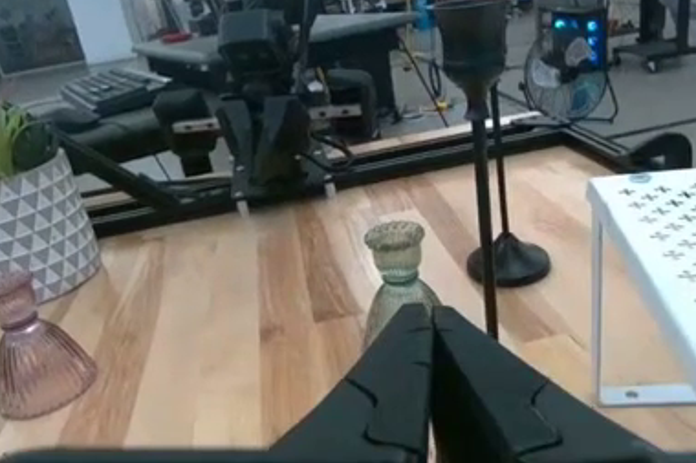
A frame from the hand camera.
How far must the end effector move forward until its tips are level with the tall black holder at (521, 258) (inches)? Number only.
14.0

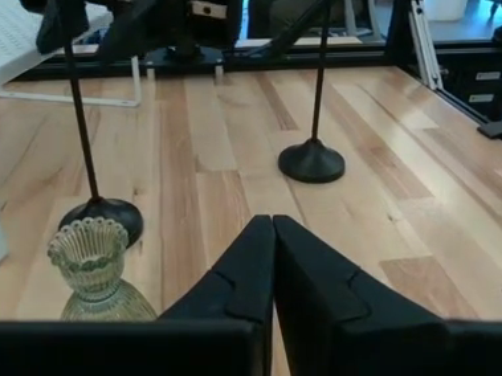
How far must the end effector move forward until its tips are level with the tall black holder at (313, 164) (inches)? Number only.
12.0

